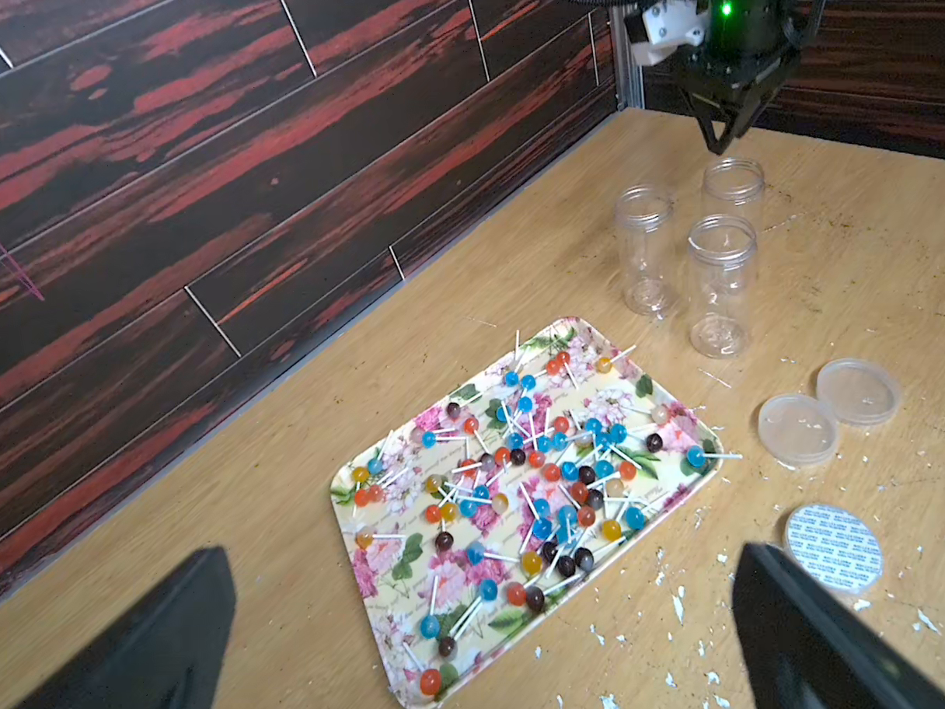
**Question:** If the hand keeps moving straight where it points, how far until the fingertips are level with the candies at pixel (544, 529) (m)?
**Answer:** ~0.221 m

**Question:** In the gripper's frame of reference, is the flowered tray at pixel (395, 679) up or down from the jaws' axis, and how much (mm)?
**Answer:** 312 mm down

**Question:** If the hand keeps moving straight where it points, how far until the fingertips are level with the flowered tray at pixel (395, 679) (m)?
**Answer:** ~0.146 m

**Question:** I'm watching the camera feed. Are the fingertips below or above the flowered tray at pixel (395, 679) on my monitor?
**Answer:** above

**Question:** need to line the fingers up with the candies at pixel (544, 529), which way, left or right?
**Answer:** right

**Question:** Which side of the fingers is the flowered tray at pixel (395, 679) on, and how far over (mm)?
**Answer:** 55 mm to the left

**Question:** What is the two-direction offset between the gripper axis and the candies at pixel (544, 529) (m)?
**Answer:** 0.056 m to the right; 0.262 m down

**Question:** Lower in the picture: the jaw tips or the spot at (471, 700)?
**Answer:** the spot at (471, 700)

